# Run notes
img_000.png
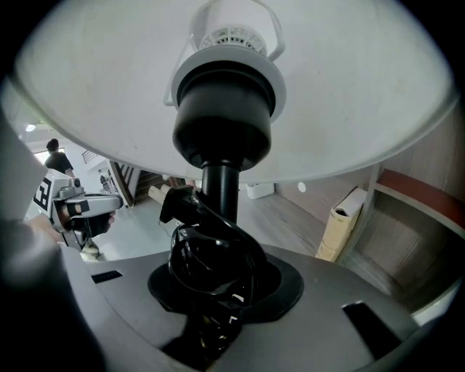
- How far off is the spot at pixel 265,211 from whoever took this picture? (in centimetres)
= 55.0
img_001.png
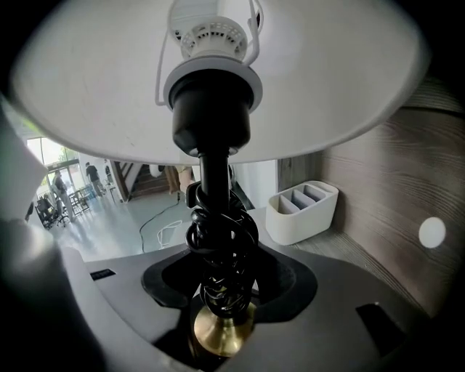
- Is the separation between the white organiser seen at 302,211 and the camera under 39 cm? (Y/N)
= Y.
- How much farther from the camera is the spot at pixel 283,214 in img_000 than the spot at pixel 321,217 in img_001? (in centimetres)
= 29.2
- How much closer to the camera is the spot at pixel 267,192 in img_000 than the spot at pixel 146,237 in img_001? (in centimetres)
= 23.9
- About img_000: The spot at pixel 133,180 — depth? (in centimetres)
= 258.6
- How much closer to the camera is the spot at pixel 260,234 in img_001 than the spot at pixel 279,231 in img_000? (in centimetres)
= 15.0
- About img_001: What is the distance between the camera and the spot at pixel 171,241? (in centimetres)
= 27.8
